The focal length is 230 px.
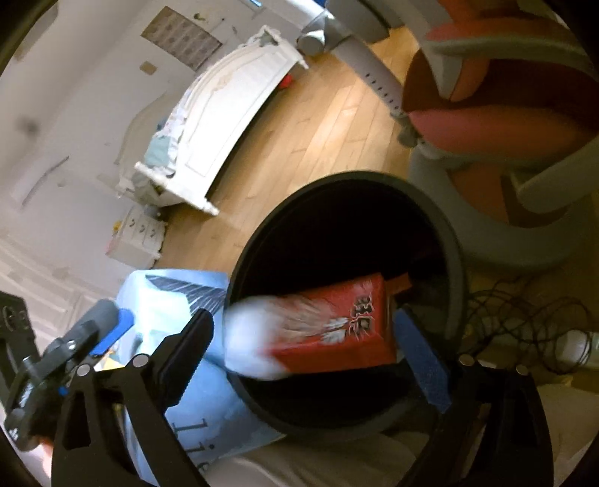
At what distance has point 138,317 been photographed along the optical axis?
208 mm

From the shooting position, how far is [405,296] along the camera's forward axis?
37.5 cm

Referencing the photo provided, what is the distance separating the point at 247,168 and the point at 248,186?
0.235 meters

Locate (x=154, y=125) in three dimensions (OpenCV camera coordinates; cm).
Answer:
(-218.9, -180.8, 267.7)

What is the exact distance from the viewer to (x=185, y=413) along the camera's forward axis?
150 mm

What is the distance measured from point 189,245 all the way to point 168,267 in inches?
17.10

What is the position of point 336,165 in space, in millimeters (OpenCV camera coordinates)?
(165, -348, 989)

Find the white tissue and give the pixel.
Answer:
[249, 337]

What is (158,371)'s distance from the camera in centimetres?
6.3

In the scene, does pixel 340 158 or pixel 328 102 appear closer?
pixel 340 158

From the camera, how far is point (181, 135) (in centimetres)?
131.7

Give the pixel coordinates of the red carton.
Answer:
(337, 326)

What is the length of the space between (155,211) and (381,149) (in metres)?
2.863

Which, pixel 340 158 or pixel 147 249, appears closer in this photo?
pixel 340 158

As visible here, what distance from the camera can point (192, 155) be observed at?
1.417 m

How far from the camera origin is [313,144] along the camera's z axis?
118.7cm

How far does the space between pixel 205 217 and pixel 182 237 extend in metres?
0.424

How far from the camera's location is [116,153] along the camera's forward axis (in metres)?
2.382

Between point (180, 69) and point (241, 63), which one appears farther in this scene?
point (180, 69)
